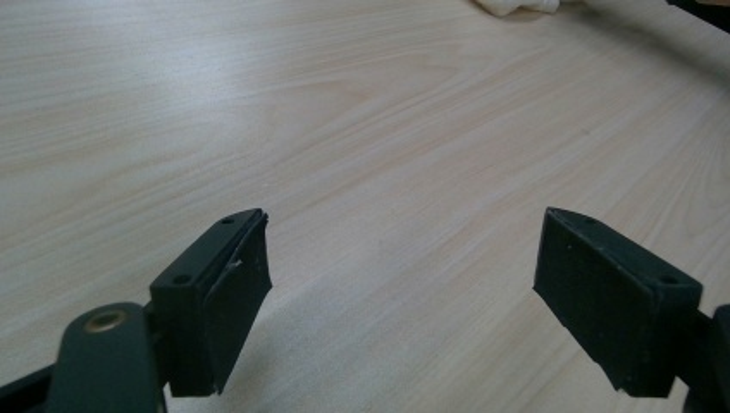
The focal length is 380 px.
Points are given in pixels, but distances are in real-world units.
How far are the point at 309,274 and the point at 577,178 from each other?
166 millimetres

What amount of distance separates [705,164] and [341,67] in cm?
25.4

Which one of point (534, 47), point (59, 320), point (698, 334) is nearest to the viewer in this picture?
point (698, 334)

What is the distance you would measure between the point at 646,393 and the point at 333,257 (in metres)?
0.106

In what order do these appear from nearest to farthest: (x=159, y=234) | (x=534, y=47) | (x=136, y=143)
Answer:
(x=159, y=234) → (x=136, y=143) → (x=534, y=47)

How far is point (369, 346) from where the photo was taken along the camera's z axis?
0.133 meters

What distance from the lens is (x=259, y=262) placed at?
9.2cm

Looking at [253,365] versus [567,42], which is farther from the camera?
[567,42]

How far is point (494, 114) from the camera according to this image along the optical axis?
234 mm

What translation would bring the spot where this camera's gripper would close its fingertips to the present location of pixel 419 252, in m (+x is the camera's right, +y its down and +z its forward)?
(0.014, 0.012, 0.048)

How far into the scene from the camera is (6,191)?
13.7 centimetres

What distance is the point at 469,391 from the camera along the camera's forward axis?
13.1 cm

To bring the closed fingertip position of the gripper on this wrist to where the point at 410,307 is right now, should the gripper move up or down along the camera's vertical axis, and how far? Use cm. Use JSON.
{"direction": "down", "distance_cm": 3.2}

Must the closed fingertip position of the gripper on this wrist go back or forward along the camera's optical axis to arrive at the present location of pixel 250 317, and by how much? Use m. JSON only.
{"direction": "back", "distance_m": 0.026}

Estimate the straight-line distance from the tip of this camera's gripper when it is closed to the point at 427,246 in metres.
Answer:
0.054

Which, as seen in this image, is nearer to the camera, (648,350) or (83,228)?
(648,350)

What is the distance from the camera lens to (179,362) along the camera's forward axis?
6.6cm

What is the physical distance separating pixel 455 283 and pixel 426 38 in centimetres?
19.5

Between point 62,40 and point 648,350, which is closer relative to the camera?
point 648,350

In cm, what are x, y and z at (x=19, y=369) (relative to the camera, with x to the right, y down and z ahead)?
(-10.0, 4.7, 10.8)

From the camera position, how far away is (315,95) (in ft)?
0.681

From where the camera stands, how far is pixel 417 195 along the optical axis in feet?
0.590

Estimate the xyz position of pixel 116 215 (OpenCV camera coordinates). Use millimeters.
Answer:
(-95, 3, 141)

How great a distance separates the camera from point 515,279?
0.535 ft

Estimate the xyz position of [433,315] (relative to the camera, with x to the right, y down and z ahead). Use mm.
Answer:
(26, 42, 145)

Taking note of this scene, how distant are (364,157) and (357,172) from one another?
0.012 meters

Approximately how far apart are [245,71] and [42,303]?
14.3 centimetres
